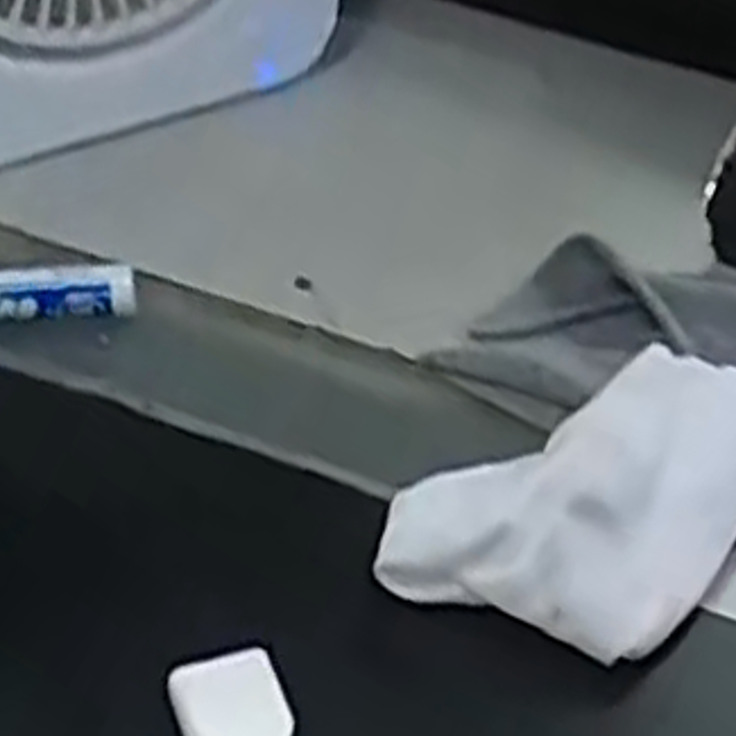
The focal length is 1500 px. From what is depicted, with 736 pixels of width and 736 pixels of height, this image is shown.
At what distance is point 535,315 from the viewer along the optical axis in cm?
49.9

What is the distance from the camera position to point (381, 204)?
0.558 meters

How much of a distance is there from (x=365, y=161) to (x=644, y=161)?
0.351 ft

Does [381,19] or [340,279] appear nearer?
[340,279]

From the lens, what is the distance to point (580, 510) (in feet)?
1.269

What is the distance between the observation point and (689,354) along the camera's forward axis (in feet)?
1.504

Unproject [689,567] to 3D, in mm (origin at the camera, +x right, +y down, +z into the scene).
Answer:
(85, 53, 395)

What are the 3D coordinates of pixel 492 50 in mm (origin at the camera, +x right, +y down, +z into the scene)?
(53, -133, 660)

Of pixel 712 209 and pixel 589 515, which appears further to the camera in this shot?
pixel 712 209

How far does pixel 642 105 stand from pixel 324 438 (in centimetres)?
25.3

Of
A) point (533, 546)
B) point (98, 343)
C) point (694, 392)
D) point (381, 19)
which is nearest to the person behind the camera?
point (533, 546)

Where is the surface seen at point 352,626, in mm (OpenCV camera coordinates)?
(-4, 67, 389)

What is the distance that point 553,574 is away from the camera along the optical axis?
0.379 metres

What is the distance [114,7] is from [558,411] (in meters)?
0.230

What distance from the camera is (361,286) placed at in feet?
1.701

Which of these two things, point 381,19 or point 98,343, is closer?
point 98,343

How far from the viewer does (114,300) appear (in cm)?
49.4

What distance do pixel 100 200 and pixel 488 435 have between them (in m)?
0.198

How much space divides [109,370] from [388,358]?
0.089m

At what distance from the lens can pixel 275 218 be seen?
549 millimetres

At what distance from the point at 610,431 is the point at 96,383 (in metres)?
0.163

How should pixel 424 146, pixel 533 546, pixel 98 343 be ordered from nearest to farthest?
1. pixel 533 546
2. pixel 98 343
3. pixel 424 146

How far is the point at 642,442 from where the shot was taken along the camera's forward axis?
0.409 meters
